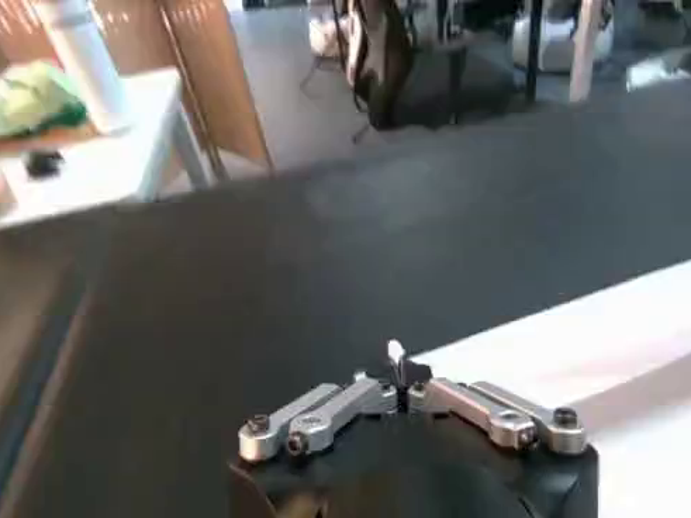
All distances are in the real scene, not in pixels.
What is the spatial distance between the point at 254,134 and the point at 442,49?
3.481 ft

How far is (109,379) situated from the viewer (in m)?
0.363

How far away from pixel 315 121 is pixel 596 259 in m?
2.660

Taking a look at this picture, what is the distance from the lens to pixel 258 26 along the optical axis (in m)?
5.043

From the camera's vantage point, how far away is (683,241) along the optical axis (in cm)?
35.9

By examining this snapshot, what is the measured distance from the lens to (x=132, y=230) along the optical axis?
0.528 m

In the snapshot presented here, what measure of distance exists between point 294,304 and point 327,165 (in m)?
0.231

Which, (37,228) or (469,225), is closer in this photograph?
(469,225)

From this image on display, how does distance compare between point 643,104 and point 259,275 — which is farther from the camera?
point 643,104

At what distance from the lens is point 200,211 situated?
53.2 centimetres

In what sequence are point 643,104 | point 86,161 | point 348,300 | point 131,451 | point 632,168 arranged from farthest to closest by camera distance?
point 86,161
point 643,104
point 632,168
point 348,300
point 131,451

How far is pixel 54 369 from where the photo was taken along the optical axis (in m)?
0.382

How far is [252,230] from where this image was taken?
0.485 m

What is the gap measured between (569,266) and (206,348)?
0.295 meters

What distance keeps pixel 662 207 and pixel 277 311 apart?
349 mm

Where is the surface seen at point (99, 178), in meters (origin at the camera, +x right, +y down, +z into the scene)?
(-0.337, -0.111, 0.659)

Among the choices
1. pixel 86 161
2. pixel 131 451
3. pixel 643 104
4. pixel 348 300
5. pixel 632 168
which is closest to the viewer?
pixel 131 451

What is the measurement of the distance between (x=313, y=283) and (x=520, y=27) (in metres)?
3.101

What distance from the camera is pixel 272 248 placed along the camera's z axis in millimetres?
453

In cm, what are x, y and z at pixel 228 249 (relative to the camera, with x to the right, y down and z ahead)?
(-11.4, -0.9, 46.6)

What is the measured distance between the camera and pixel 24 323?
1.430 ft

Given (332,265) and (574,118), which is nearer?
(332,265)

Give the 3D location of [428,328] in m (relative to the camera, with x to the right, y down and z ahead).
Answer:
(0.062, 0.052, 0.341)
